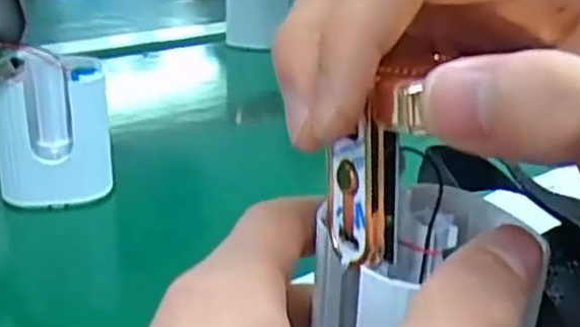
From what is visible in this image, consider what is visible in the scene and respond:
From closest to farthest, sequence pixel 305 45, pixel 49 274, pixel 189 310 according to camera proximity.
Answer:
pixel 189 310 → pixel 305 45 → pixel 49 274

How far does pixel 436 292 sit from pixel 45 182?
245mm

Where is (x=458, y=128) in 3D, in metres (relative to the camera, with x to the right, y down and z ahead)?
(0.034, -0.007, 0.144)

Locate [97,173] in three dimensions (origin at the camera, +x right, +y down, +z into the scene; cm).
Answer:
(-9.7, 0.5, 35.9)

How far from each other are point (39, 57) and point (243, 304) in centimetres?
24.5

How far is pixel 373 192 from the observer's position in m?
0.17

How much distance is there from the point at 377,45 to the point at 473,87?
0.02 meters

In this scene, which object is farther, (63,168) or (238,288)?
(63,168)

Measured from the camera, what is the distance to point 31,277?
388mm

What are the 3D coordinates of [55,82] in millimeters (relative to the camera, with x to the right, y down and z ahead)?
(-114, -39, 349)

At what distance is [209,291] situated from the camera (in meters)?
0.15

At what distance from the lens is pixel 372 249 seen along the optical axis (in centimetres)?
17.3

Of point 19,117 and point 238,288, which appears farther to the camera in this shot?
point 19,117

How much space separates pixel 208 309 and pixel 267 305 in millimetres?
13

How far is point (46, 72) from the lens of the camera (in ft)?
1.14

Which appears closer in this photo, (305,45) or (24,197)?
(305,45)

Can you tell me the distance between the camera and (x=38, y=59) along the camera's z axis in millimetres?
346

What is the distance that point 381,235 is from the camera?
173 millimetres

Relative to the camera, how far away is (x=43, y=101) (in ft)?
1.15

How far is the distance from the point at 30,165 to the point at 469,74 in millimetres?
254

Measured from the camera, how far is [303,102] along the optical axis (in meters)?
0.17

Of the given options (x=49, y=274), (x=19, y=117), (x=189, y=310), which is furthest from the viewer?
(x=49, y=274)
